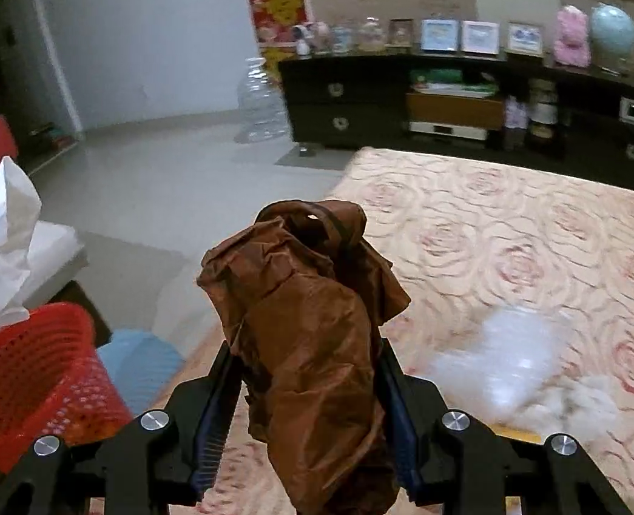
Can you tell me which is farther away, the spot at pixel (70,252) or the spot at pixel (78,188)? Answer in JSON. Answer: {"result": "spot at pixel (78,188)"}
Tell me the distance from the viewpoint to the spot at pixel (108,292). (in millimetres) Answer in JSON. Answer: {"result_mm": 1101}
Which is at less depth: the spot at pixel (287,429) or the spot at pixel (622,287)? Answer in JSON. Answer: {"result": "spot at pixel (287,429)"}
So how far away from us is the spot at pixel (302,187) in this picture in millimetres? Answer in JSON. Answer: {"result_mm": 1392}
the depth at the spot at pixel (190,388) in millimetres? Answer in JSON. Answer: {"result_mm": 88}
